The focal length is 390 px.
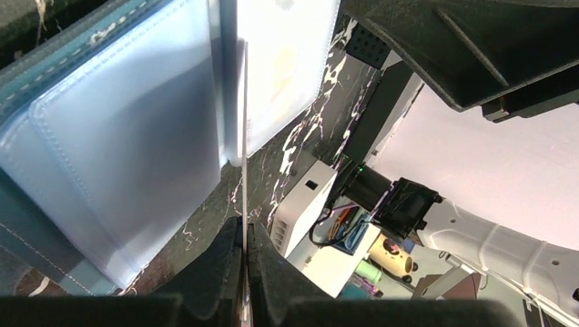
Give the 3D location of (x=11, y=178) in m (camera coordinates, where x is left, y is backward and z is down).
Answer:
(0.057, -0.075, 0.003)

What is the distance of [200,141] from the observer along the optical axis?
135 mm

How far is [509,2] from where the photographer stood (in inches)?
5.90

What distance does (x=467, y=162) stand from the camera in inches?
33.19

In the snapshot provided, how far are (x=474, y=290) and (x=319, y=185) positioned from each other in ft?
2.816

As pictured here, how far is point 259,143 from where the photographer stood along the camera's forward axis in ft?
0.575

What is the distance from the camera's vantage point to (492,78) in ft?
0.604

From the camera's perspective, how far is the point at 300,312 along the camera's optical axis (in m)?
0.032

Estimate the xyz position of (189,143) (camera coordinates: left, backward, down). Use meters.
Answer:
(0.033, -0.128, -0.007)

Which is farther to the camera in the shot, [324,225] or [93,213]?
[324,225]

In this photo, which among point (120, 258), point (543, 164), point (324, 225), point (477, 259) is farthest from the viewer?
point (324, 225)

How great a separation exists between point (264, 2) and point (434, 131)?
79.4cm

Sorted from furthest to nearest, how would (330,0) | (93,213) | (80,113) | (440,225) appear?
(440,225) → (330,0) → (93,213) → (80,113)

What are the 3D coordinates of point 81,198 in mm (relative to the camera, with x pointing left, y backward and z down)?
(51, -92, 9)

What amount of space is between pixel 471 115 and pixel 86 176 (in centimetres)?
80.5

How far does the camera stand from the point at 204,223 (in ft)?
0.711

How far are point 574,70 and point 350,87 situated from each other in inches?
6.62

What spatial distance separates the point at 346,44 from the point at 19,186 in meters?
0.211

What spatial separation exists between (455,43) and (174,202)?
134mm

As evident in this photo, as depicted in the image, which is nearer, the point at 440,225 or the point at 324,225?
the point at 440,225

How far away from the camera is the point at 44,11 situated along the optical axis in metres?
0.072

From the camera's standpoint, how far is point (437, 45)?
177mm

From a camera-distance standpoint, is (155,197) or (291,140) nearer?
(155,197)
